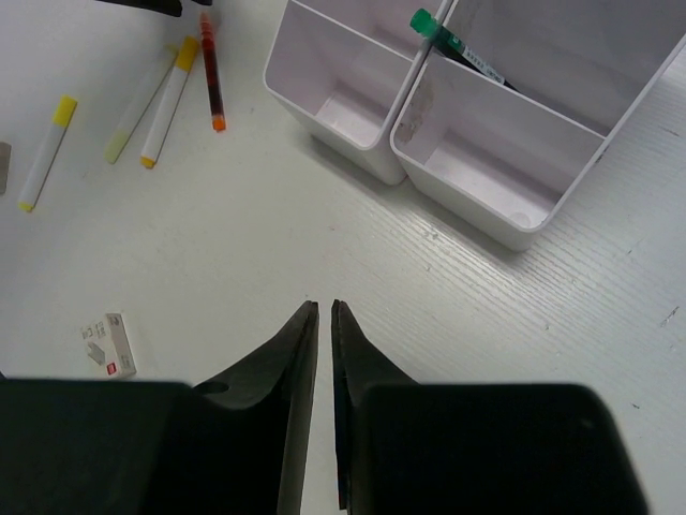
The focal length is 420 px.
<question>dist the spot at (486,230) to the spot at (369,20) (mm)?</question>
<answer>178</answer>
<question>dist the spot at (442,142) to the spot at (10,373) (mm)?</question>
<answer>448</answer>
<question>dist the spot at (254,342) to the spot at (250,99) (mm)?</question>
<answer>202</answer>
